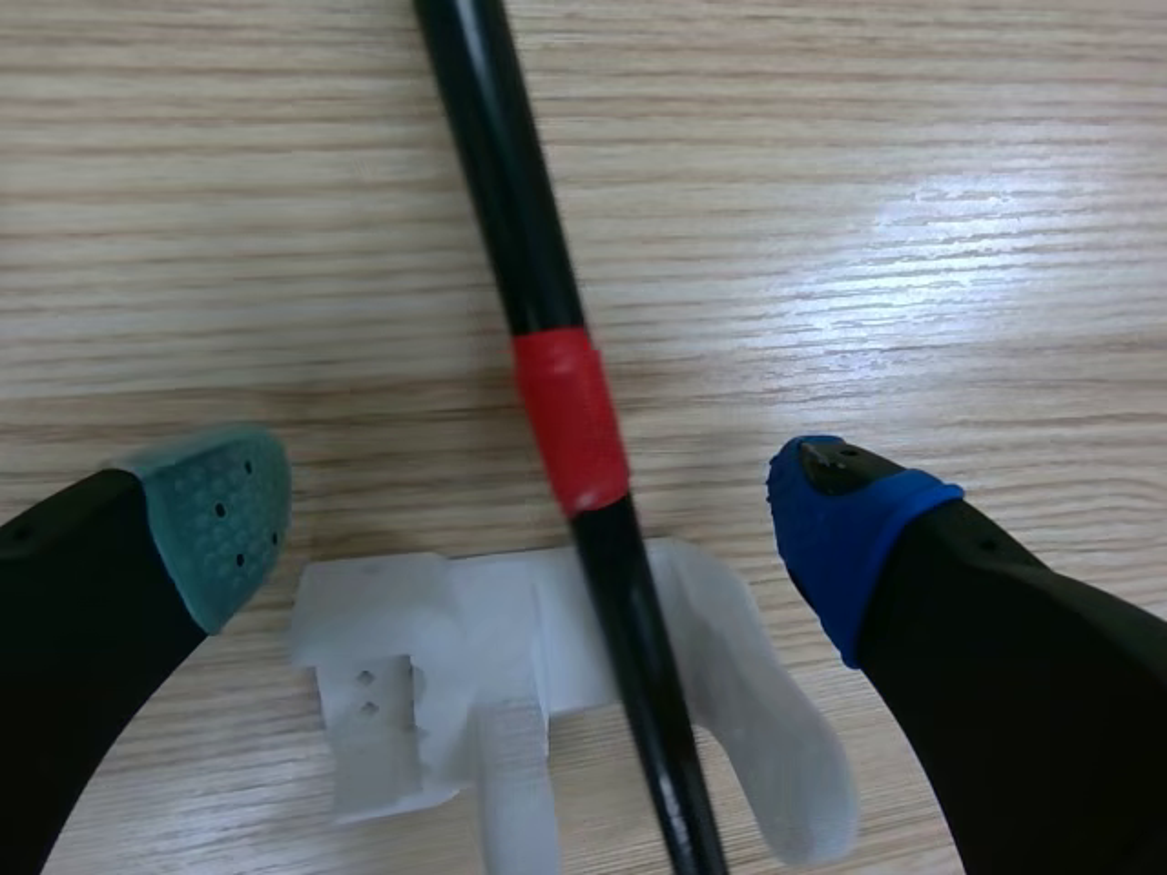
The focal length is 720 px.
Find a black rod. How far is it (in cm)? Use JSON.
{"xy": [489, 164], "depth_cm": 9.6}
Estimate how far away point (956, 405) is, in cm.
16.2
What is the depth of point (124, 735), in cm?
14.4
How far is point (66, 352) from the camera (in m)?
0.113
